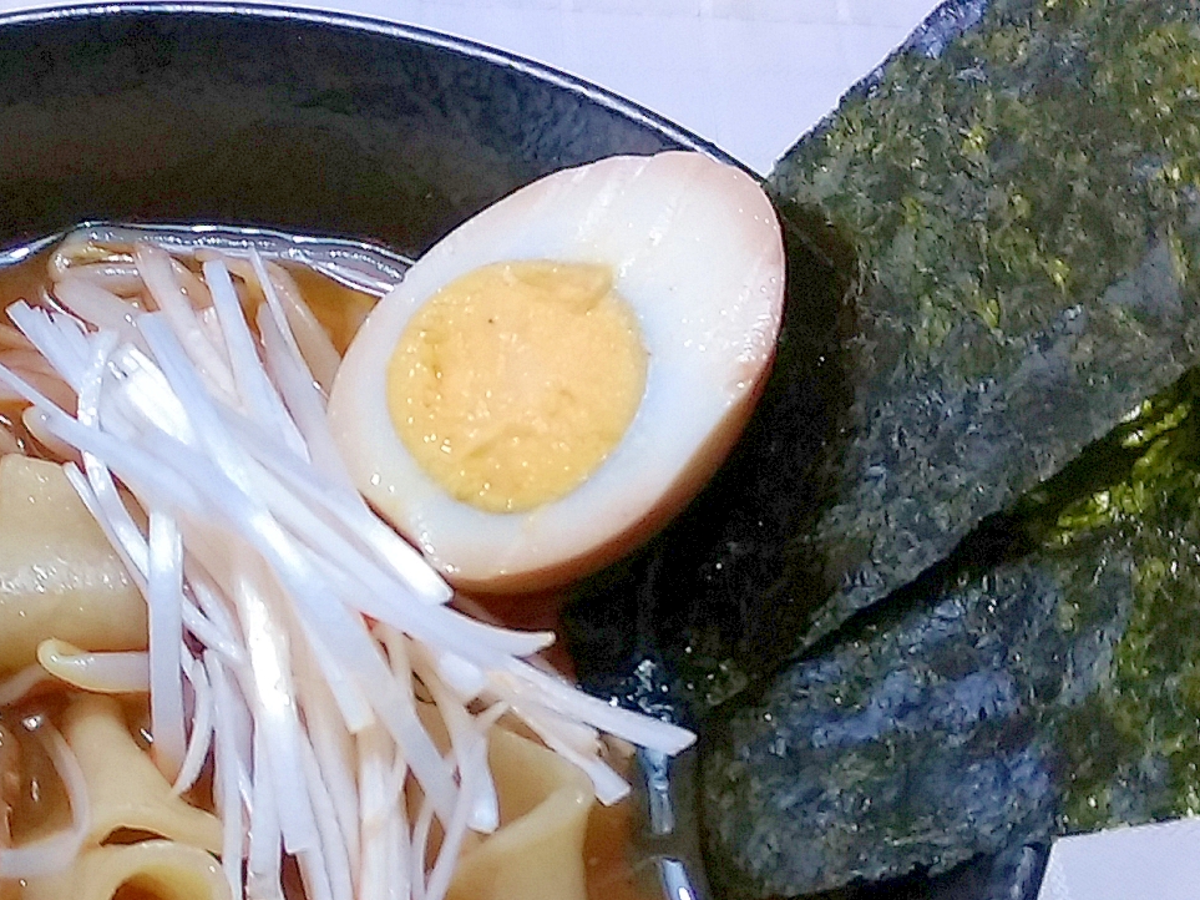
A grasp on the soft boiled egg half requires a jaw opening of about four centimetres.
